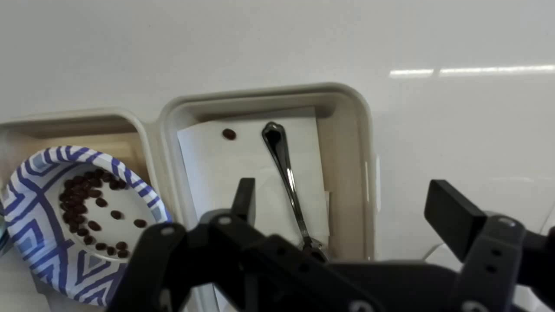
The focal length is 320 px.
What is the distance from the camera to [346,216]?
0.282m

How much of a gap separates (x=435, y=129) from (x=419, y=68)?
0.055 metres

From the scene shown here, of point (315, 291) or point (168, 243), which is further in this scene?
point (168, 243)

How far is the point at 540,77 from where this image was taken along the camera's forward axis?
251 mm

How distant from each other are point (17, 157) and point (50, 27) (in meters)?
0.114

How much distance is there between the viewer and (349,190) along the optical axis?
0.270 metres

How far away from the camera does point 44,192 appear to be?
0.281 metres

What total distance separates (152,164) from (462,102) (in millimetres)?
255

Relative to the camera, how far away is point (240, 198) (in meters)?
0.134

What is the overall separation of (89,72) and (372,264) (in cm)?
28.1

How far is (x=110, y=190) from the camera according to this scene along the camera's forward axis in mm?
291

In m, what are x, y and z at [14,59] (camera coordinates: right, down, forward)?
(-0.227, -0.084, 0.273)

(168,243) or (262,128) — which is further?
(262,128)

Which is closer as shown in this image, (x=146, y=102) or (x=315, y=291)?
(x=315, y=291)

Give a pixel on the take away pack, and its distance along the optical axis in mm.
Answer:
(260, 92), 227 mm

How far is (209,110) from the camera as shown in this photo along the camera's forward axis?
0.254m

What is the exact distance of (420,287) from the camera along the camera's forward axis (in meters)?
0.086

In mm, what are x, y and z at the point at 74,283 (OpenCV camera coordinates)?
(-191, 118, 297)

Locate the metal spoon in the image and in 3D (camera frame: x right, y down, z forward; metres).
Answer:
(288, 182), at (0.008, 0.023, 0.288)
